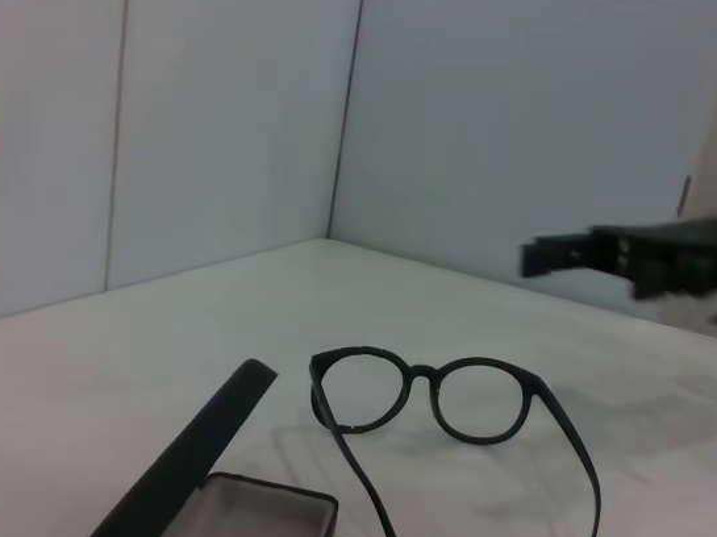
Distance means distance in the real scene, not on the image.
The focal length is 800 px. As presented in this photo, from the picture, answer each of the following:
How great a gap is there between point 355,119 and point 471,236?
0.204m

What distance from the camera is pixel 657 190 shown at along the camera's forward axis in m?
0.860

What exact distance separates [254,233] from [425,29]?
307mm

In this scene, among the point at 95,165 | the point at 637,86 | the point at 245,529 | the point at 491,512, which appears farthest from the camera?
the point at 637,86

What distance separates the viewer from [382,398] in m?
0.557

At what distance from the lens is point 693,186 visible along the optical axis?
86.0cm

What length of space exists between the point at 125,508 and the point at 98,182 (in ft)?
1.435

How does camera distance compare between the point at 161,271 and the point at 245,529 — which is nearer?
the point at 245,529

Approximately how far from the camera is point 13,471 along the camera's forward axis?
39.7 cm

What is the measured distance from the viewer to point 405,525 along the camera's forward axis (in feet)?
1.335

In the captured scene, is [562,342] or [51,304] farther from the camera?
[562,342]

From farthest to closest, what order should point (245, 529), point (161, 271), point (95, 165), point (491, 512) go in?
point (161, 271) > point (95, 165) > point (491, 512) > point (245, 529)

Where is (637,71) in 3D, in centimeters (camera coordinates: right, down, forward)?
(28.6, -20.2, 84.1)

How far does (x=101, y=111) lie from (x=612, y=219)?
547 mm

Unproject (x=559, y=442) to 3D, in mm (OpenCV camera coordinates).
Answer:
(132, 115, 535)

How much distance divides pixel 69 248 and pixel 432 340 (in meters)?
0.310

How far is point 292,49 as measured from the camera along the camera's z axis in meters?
0.839

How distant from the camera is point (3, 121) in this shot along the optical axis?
0.533 meters

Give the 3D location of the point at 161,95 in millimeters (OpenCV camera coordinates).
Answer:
(-165, -145, 670)

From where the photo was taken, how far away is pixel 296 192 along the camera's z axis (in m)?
0.934

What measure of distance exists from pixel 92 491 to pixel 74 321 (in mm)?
238

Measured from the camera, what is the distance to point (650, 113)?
84.6 centimetres

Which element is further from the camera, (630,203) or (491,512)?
(630,203)
